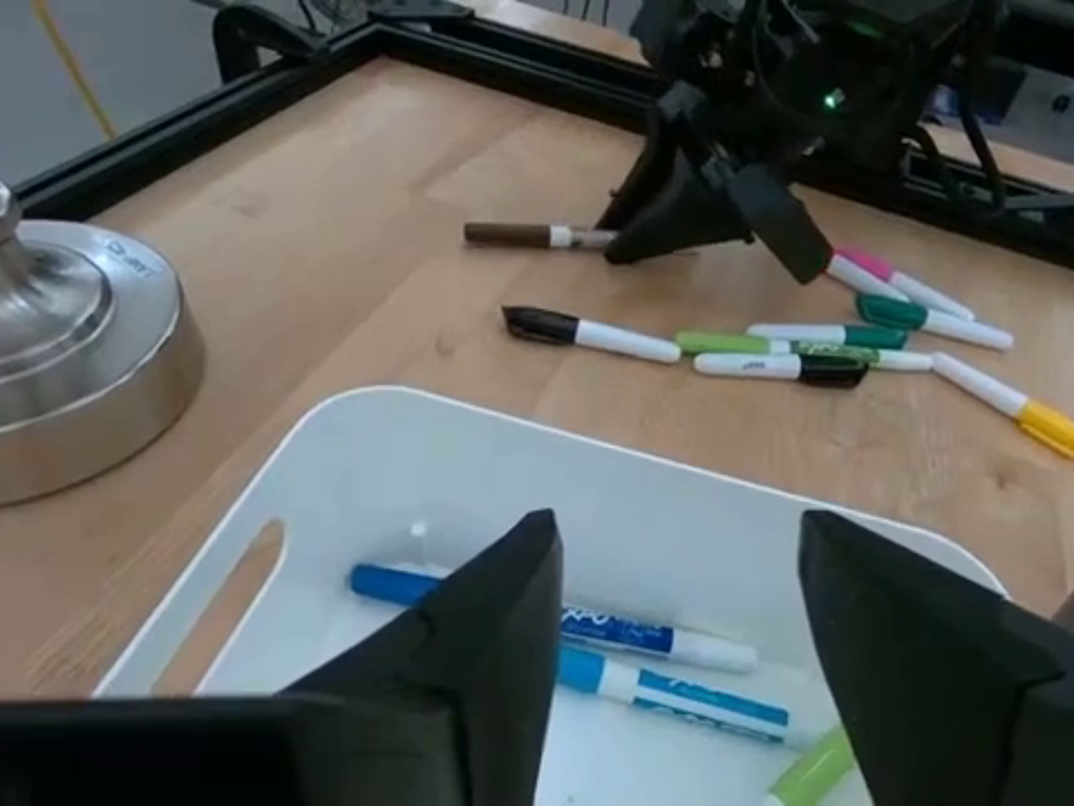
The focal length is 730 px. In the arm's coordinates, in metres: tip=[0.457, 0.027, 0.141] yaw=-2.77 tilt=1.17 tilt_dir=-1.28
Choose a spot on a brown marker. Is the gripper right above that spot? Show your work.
Brown marker: at (540, 236)
Where the gripper would land: below the picture
Gap right in the picture ≈ -0.027 m
Gap up in the picture ≈ 0.291 m
Picture right, in the arm's axes = (cos(yaw), sin(yaw)) = (cos(-2.77), sin(-2.77)) = (-0.932, -0.363)
Picture up, in the arm's axes = (-sin(yaw), cos(yaw)) = (0.363, -0.932)
Move = gap right * picture right + gap up * picture up = -0.027 * (-0.932, -0.363) + 0.291 * (0.363, -0.932) = (0.131, -0.261) m
Goal = tip + move = (0.457, 0.027) + (0.131, -0.261) = (0.588, -0.234) m
Distance to move = sqrt(0.131^2 + (-0.261)^2) = 0.292 m
Lined up (within 0.02 m)? 0.292 >= 0.02, so no
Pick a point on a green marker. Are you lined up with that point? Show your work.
Green marker: at (694, 339)
Where the gripper would land: below the picture
Gap right in the picture ≈ 0.055 m
Gap up in the picture ≈ 0.219 m
Picture right, in the arm's axes = (cos(yaw), sin(yaw)) = (cos(-2.77), sin(-2.77)) = (-0.932, -0.363)
Picture up, in the arm's axes = (-sin(yaw), cos(yaw)) = (0.363, -0.932)
Move = gap right * picture right + gap up * picture up = 0.055 * (-0.932, -0.363) + 0.219 * (0.363, -0.932) = (0.028, -0.224) m
Goal = tip + move = (0.457, 0.027) + (0.028, -0.224) = (0.485, -0.197) m
Distance to move = sqrt(0.028^2 + (-0.224)^2) = 0.226 m
Lined up (within 0.02 m)? 0.226 >= 0.02, so no
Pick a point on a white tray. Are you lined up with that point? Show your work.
White tray: at (401, 460)
Where the gripper would land: below the picture
Gap right in the picture ≈ -0.059 m
Gap up in the picture ≈ 0.081 m
Picture right, in the arm's axes = (cos(yaw), sin(yaw)) = (cos(-2.77), sin(-2.77)) = (-0.932, -0.363)
Picture up, in the arm's axes = (-sin(yaw), cos(yaw)) = (0.363, -0.932)
Move = gap right * picture right + gap up * picture up = -0.059 * (-0.932, -0.363) + 0.081 * (0.363, -0.932) = (0.084, -0.054) m
Goal = tip + move = (0.457, 0.027) + (0.084, -0.054) = (0.541, -0.027) m
Distance to move = sqrt(0.084^2 + (-0.054)^2) = 0.100 m
Lined up (within 0.02 m)? 0.100 >= 0.02, so no
